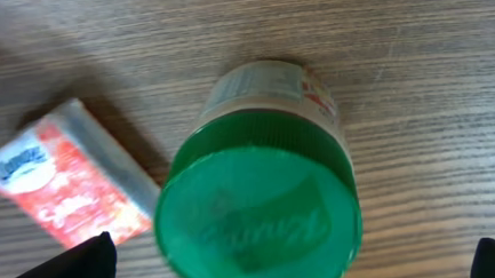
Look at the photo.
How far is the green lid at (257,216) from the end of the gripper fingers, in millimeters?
The green lid at (257,216) is 22 mm away.
